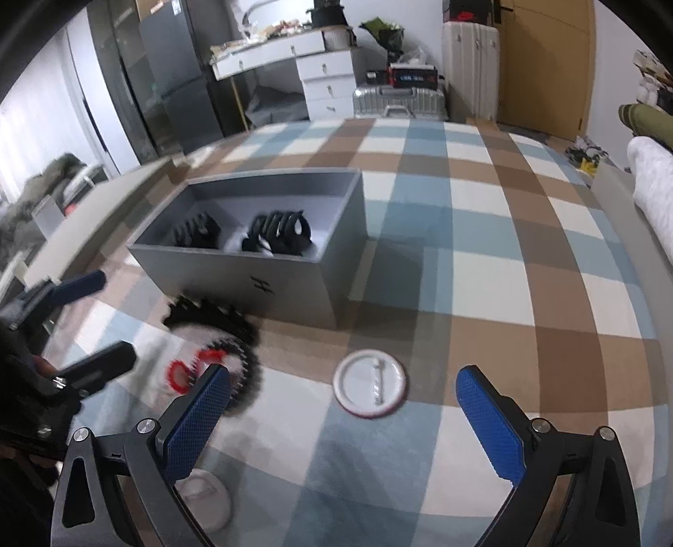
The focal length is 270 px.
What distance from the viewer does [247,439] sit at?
135 millimetres

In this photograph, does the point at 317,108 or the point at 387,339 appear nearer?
the point at 387,339

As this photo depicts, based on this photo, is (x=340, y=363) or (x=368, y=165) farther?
(x=368, y=165)

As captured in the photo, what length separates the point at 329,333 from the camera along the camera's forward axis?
0.584 ft

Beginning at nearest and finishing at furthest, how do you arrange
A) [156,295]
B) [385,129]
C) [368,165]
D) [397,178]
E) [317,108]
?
[156,295] → [397,178] → [368,165] → [385,129] → [317,108]

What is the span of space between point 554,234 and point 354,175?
0.677 ft

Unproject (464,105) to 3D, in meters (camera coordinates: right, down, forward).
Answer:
(0.702, -0.955, 1.195)

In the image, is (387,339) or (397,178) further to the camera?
(397,178)

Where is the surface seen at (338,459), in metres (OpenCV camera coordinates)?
(0.000, 0.100, 0.122)

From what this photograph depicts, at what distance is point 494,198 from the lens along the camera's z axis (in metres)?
0.25

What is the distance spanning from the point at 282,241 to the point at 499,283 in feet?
0.55

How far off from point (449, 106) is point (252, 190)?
1505mm

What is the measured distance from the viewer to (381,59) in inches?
57.42

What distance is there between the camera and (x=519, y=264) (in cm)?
19.0

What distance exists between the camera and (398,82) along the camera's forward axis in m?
1.10

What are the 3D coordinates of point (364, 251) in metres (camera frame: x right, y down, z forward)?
(0.023, -0.018, 0.224)

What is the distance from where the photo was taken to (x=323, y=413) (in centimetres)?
14.2

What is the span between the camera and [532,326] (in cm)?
15.2

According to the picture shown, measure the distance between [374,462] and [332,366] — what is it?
64 mm

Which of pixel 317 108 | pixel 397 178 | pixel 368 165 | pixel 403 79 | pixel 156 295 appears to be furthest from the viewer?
pixel 317 108

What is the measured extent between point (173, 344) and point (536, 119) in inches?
93.40

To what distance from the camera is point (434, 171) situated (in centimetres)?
30.2

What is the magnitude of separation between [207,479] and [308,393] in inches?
3.44
